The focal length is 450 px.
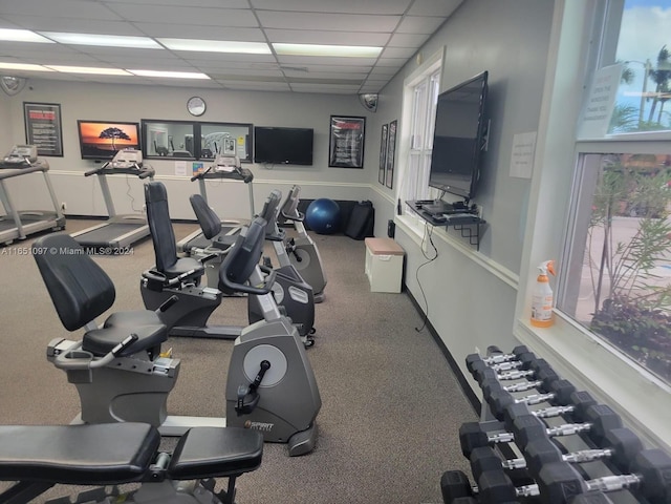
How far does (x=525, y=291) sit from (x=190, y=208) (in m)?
7.55

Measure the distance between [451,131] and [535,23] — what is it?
1029 millimetres

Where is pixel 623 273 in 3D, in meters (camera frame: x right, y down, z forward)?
(1.08, 0.08, 1.68)

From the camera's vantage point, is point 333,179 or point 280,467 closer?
point 280,467

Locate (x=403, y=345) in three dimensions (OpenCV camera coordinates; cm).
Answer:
(55, 76, 365)

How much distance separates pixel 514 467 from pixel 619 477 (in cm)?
33

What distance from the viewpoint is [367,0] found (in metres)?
3.25

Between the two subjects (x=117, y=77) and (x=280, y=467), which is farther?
(x=117, y=77)

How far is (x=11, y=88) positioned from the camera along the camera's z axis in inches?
314

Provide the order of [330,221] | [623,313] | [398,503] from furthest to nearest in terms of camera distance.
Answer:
1. [330,221]
2. [398,503]
3. [623,313]

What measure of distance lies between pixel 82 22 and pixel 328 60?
8.39ft

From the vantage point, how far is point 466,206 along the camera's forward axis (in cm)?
294

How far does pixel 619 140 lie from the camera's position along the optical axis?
1.60 m

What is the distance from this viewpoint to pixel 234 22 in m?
3.94

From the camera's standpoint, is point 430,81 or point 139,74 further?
point 139,74

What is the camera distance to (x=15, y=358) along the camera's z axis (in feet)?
10.4

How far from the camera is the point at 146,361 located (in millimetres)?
2223

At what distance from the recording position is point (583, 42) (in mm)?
1834

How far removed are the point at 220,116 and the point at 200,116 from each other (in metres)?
0.36

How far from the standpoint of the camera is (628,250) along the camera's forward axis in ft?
5.42

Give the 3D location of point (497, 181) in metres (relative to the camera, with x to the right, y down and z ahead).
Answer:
(0.92, -0.40, 2.56)

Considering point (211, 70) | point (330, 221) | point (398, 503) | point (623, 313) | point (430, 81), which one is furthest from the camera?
point (330, 221)

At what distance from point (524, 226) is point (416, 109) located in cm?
344
